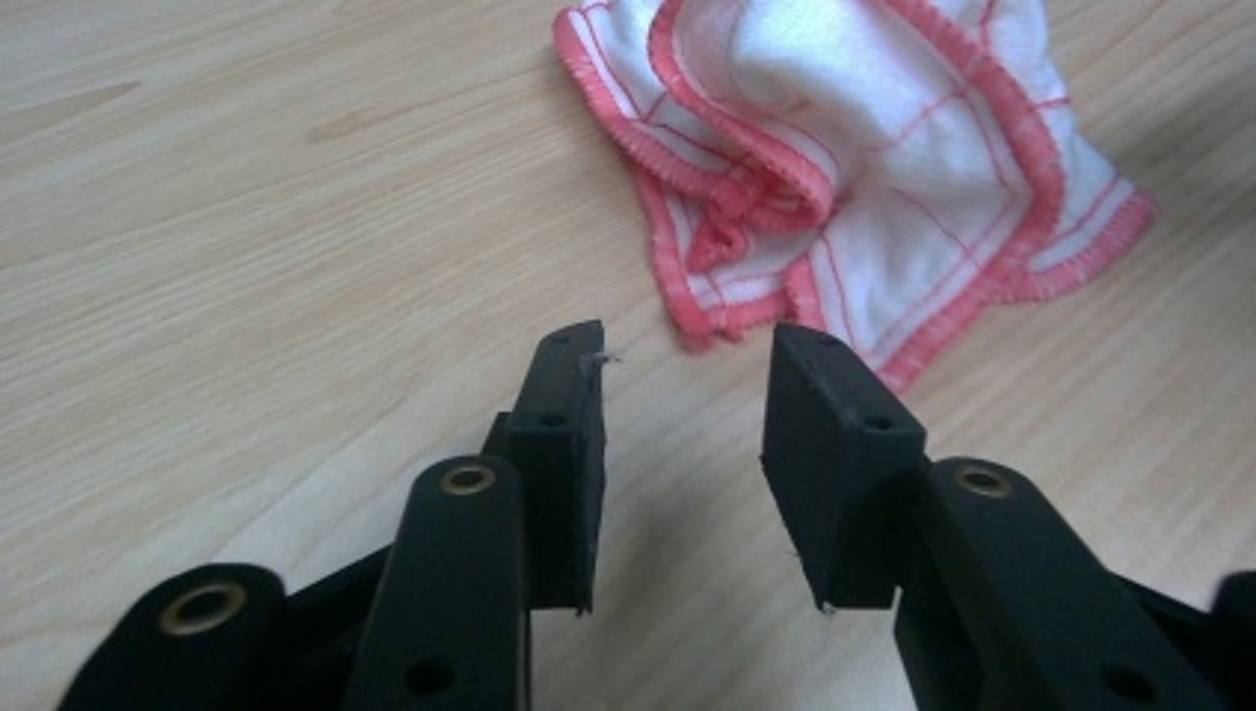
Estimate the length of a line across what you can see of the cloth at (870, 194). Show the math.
Real size: about 13.3 cm
Edge pixels: (641, 194), (1141, 194)
Size in pixels = 1141 - 641 = 500 px
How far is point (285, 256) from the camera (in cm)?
16.1
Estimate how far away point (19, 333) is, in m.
0.15
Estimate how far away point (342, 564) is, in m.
0.12
